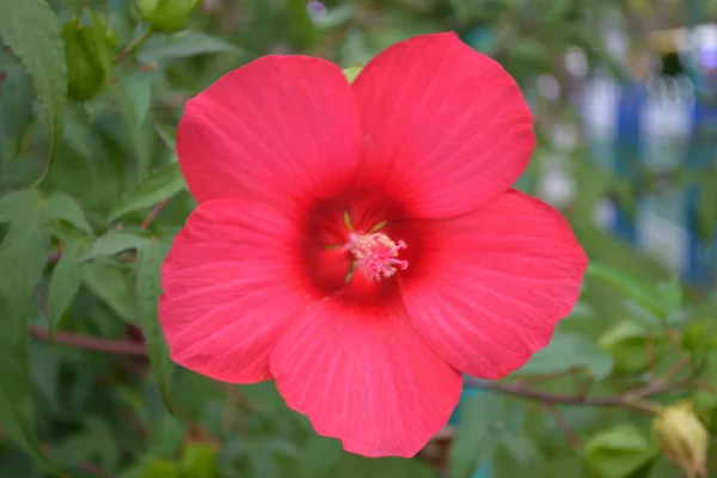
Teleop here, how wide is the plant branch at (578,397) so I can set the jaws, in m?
0.004 m
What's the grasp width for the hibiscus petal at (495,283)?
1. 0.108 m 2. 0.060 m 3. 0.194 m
2
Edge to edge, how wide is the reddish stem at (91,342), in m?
0.006 m
